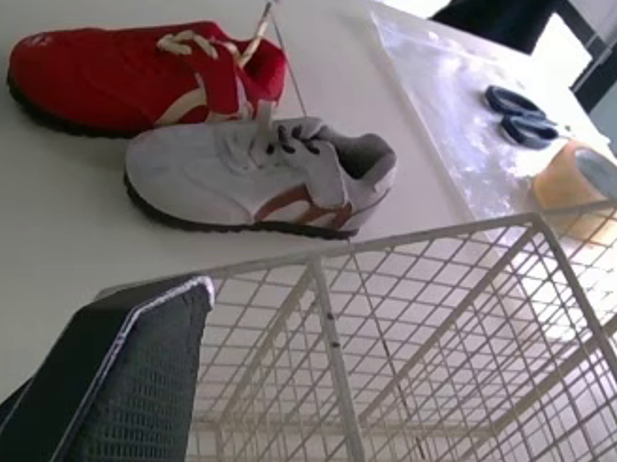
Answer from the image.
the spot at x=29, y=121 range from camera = 45.0 cm
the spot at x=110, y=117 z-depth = 44.5 cm
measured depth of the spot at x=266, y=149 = 44.5 cm
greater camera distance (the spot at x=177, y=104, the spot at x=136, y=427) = The spot at x=177, y=104
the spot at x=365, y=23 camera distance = 73.8 cm
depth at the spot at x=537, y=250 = 27.1 cm
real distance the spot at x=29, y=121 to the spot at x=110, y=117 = 4.7 cm
